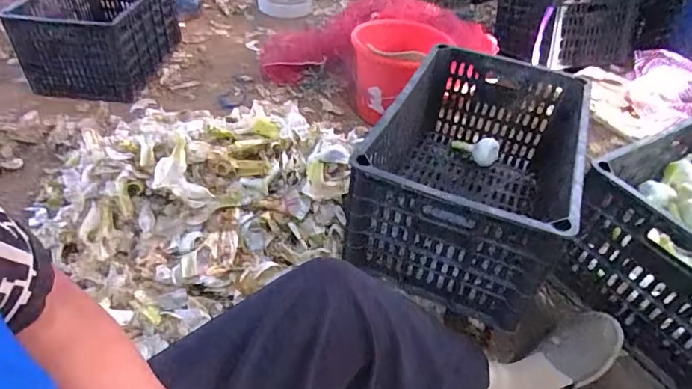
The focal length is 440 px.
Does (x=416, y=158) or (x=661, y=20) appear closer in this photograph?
(x=416, y=158)

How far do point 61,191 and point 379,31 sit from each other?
0.891 meters

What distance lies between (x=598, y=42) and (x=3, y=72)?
1.903 meters

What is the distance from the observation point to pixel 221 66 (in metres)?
1.442

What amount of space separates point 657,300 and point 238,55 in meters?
1.404

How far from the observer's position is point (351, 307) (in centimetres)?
42.4

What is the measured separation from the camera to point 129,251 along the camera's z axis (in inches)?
29.03

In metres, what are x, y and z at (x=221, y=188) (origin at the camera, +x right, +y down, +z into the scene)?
(-0.219, -0.010, 0.779)

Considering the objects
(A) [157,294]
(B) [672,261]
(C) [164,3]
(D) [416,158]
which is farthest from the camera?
(C) [164,3]

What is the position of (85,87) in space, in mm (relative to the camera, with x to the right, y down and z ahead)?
(-777, -320, 1322)

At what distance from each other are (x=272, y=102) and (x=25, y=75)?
2.401 ft

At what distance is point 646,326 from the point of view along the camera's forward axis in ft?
2.101

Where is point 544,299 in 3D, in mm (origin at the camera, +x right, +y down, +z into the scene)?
(326, 173, 728)

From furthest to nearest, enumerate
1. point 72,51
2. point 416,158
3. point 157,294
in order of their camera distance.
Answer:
point 72,51 → point 416,158 → point 157,294

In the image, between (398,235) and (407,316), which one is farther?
(398,235)

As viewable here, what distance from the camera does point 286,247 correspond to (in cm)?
76.3

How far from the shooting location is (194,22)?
1682 millimetres

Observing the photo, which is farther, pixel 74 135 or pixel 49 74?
pixel 49 74

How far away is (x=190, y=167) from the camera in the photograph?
77.3cm

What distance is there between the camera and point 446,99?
0.936 metres

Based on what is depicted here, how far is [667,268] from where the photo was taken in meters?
0.593

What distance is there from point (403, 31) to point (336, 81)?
0.825 ft

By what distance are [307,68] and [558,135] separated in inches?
32.18
